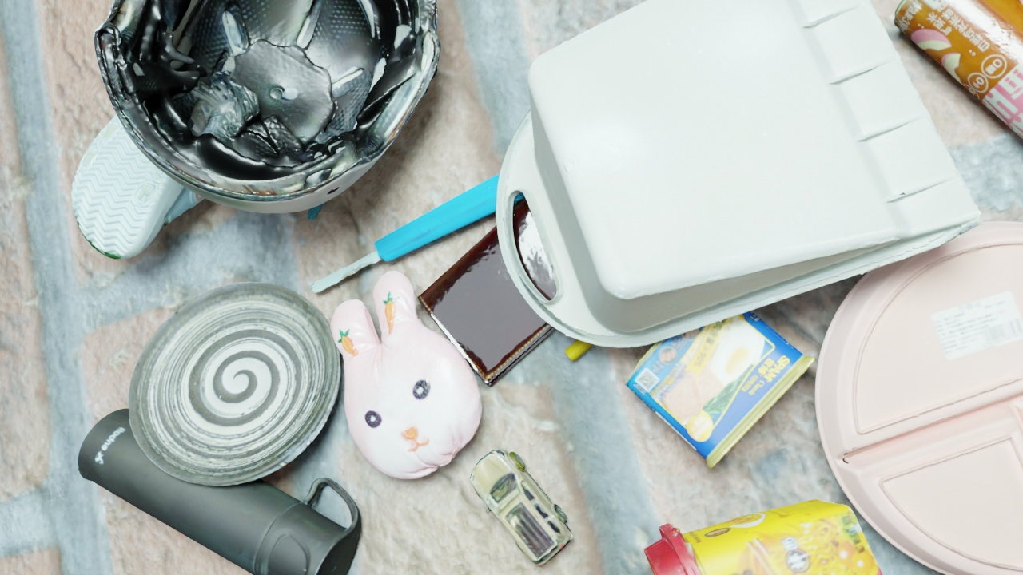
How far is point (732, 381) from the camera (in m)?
0.481
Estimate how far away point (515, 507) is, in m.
0.533
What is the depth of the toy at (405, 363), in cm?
58.0
